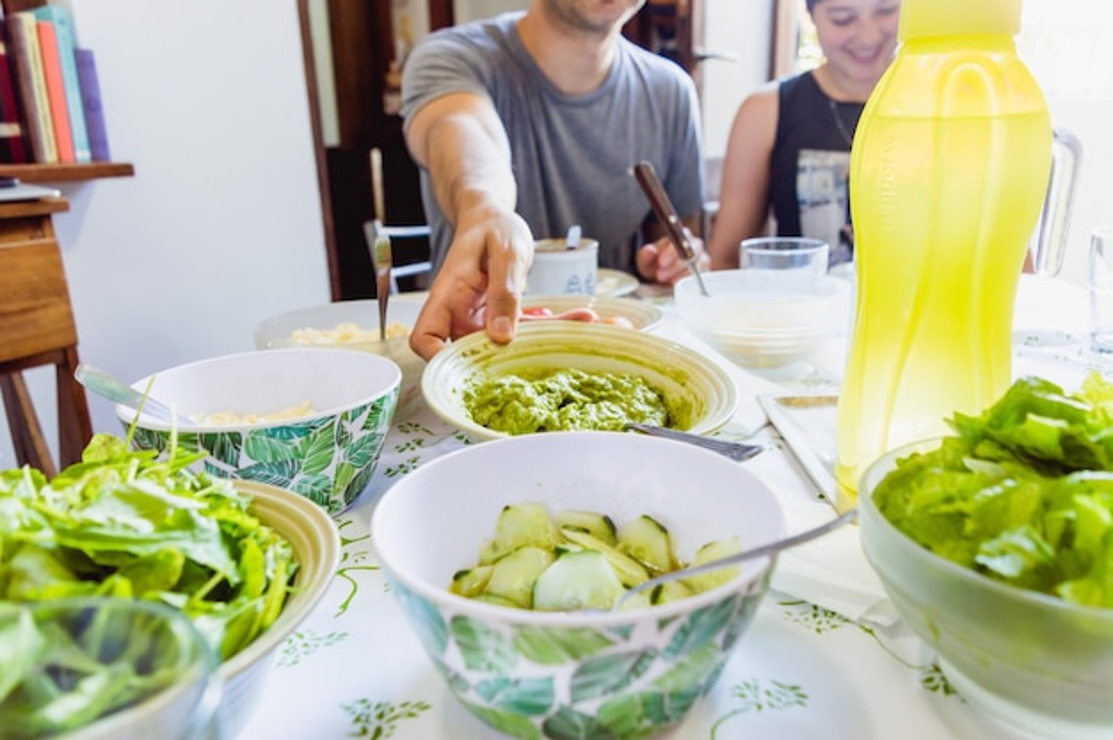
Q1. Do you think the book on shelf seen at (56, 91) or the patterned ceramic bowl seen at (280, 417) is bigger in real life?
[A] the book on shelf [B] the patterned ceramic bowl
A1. A

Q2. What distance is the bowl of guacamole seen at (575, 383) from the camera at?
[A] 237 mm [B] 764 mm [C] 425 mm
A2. B

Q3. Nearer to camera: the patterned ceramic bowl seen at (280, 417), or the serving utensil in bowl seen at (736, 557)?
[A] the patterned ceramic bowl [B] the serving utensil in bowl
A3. B

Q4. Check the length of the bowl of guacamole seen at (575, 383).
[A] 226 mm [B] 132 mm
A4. A

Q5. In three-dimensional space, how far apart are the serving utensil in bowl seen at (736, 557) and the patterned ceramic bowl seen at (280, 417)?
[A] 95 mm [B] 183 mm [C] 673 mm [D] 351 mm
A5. D

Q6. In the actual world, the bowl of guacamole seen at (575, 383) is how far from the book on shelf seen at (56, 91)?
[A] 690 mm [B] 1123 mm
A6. B

